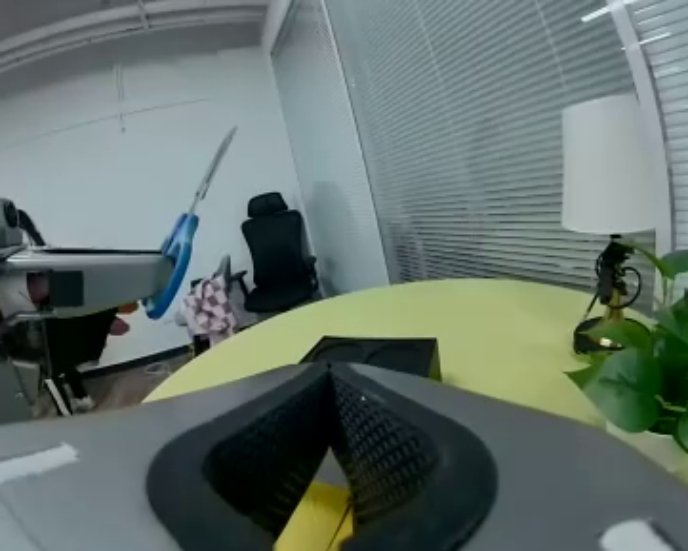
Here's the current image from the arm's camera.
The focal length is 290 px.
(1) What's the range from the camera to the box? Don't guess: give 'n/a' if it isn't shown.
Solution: 0.45 meters
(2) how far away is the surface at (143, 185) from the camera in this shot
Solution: 1.94 meters
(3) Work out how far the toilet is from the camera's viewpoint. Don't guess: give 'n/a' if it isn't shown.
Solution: n/a
